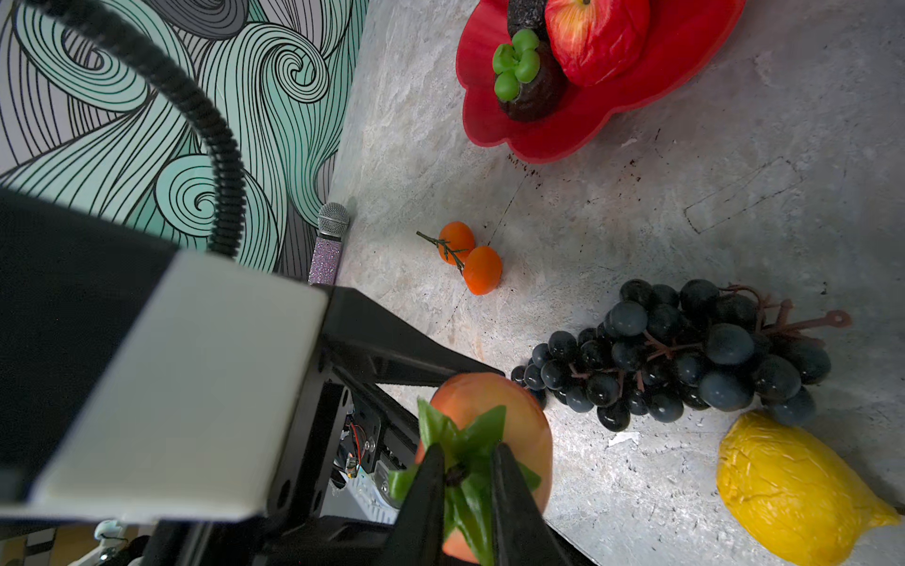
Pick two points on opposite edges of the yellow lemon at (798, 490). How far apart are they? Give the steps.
Actual size ≈ 4.8 cm
Edges: (754, 538), (835, 452)
Apparent size = √((835 - 754)² + (538 - 452)²) = 118 px
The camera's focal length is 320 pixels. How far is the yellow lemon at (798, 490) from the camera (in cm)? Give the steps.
Distance from the camera = focal length · actual size / apparent size = 320 · 4.8 / 118 = 13.0 cm
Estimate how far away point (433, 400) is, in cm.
11.6
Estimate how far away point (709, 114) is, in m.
0.212
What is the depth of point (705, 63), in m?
0.173
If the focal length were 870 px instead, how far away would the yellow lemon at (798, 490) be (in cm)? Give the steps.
Distance from the camera = focal length · actual size / apparent size = 870 · 4.8 / 118 = 35.4 cm
